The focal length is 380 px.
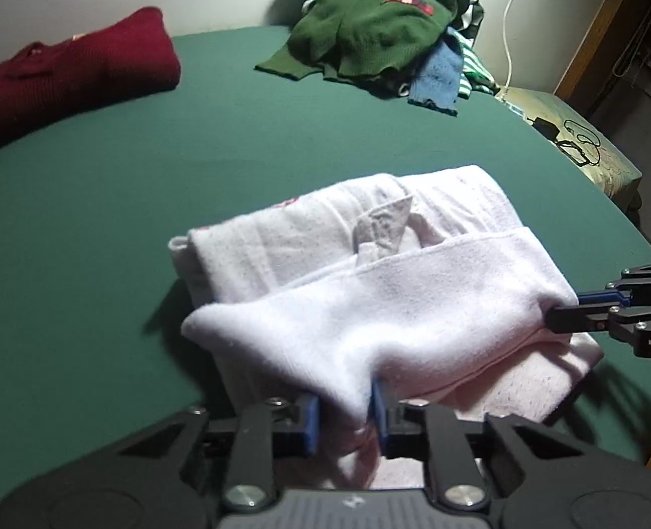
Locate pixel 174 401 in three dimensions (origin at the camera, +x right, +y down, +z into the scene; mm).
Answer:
(-81, 70, 178)

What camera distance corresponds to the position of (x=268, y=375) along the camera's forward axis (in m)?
0.146

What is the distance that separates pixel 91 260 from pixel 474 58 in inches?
24.22

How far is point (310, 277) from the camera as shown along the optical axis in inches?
7.51

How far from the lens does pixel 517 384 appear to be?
20.0cm

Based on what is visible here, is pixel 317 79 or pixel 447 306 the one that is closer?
pixel 447 306

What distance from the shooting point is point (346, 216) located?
0.212m

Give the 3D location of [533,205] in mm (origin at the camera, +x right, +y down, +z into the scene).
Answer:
(221, -67, 356)

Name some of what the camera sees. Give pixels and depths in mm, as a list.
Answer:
- folded maroon sweater (80, 72): 304 mm
- white garment (346, 283): 186 mm
- green bench (95, 203): 257 mm

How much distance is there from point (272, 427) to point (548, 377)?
0.200m

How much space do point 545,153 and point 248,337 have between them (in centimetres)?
50.5

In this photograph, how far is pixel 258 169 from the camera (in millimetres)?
308

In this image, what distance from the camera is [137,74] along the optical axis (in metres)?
0.347

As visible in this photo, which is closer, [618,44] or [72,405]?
[72,405]

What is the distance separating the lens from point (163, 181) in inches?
11.10

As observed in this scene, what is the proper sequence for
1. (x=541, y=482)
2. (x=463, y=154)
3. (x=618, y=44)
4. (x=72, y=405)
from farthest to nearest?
(x=618, y=44)
(x=463, y=154)
(x=72, y=405)
(x=541, y=482)

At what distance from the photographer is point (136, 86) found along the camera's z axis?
1.170ft

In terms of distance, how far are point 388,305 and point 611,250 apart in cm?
34.1
